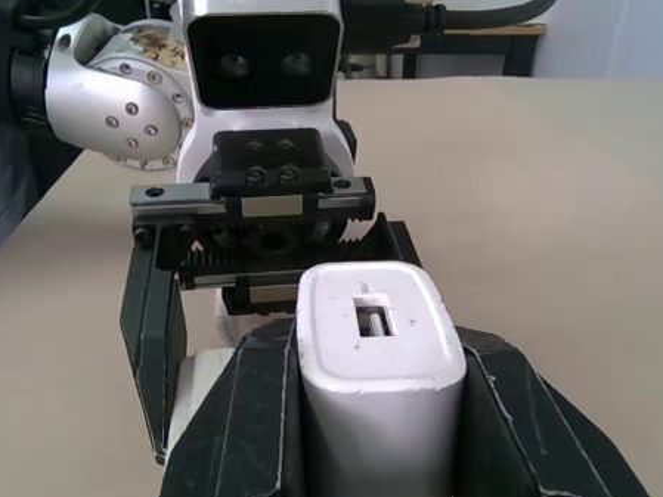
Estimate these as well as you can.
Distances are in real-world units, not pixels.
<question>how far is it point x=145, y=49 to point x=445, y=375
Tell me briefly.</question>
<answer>Point x=445, y=375 lies at a distance from point x=145, y=49 of about 24.0cm.</answer>
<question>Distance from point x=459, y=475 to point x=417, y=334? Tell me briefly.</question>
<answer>Point x=417, y=334 and point x=459, y=475 sit about 2.0cm from each other.</answer>
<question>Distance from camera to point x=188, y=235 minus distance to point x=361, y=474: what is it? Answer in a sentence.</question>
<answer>From the camera, point x=188, y=235 is more distant than point x=361, y=474 by 10.9cm.</answer>
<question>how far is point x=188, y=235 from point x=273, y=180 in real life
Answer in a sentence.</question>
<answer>The direct distance between point x=273, y=180 and point x=188, y=235 works out to 3.4cm.</answer>
